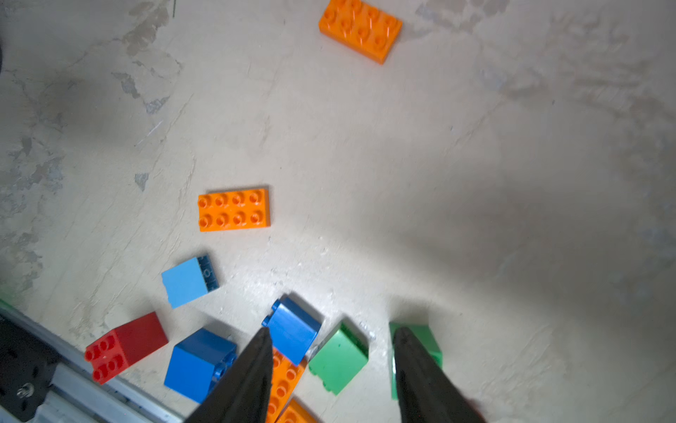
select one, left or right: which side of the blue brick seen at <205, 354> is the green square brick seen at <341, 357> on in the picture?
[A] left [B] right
[B] right
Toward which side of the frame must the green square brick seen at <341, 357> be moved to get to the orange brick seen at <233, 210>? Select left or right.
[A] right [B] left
[B] left
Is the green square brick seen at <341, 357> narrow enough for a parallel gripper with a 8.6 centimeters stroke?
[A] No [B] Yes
[B] Yes
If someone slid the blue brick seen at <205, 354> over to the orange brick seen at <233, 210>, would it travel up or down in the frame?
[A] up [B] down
[A] up
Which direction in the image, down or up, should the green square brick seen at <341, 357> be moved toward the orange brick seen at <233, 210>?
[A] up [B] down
[A] up
